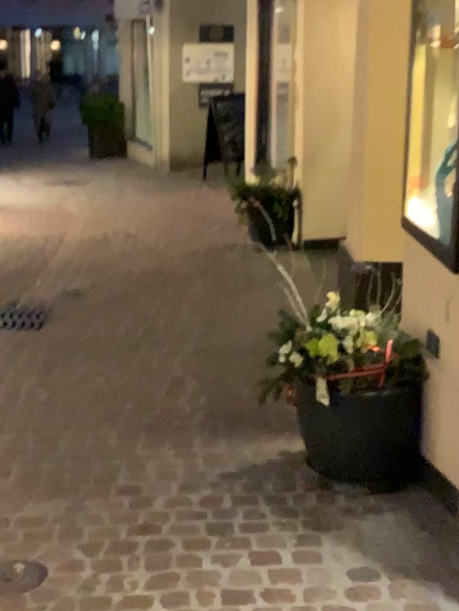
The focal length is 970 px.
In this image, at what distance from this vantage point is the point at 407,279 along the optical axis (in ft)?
11.9

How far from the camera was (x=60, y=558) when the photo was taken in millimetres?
2865

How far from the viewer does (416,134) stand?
3.57 meters

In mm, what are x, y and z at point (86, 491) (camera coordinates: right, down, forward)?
(-486, 631, 3346)

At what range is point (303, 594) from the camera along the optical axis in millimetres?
2647

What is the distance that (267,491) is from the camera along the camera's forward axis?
3346 millimetres

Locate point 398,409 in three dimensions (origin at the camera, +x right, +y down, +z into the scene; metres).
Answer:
(0.56, 0.34, 3.30)

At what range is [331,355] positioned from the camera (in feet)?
10.6

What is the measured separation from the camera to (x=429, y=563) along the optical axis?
111 inches

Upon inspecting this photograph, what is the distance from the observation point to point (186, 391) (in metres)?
4.46

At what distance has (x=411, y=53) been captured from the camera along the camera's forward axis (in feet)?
11.4
